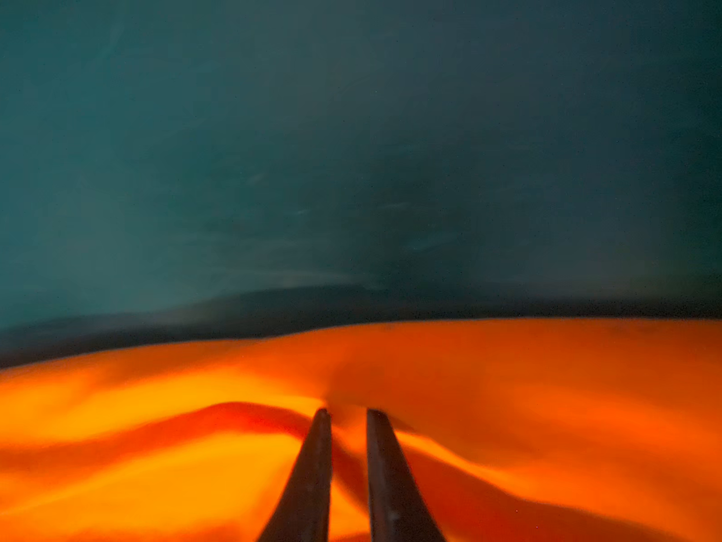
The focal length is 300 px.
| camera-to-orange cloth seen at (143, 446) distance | 4.2 in. |
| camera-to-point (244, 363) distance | 3.9 in. |
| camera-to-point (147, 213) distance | 3.7 in. |
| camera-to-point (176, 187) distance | 3.6 in. |
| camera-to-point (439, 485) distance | 3.9 in. |
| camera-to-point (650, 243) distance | 3.2 in. |
